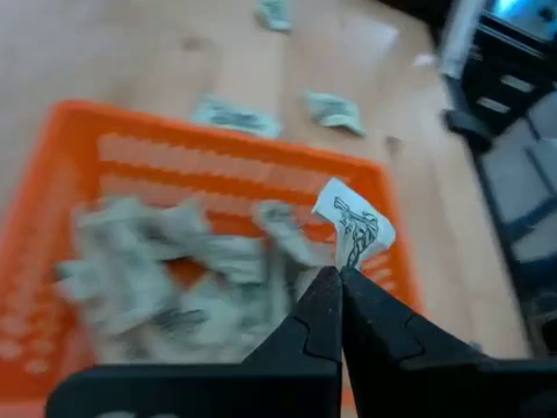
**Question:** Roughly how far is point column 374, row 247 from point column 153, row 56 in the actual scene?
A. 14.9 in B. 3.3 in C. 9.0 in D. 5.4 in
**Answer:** C. 9.0 in

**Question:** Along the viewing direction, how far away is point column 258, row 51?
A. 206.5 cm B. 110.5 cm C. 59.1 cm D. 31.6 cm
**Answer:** D. 31.6 cm

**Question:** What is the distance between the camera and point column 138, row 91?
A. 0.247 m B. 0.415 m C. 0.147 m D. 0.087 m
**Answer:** A. 0.247 m

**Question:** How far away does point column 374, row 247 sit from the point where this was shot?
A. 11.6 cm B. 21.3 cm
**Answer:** A. 11.6 cm

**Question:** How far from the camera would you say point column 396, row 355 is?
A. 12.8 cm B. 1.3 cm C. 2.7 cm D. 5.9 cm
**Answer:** D. 5.9 cm

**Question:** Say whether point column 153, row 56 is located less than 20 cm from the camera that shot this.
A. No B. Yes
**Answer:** A. No

